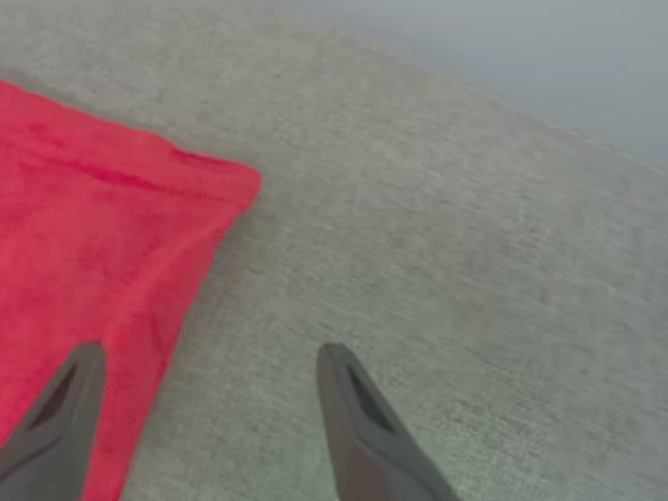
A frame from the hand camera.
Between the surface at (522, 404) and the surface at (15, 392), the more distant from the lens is the surface at (522, 404).
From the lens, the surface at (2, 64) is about 6.8 in away.
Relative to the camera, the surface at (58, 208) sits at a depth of 6.4 in.
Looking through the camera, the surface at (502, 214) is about 7.9 in away.
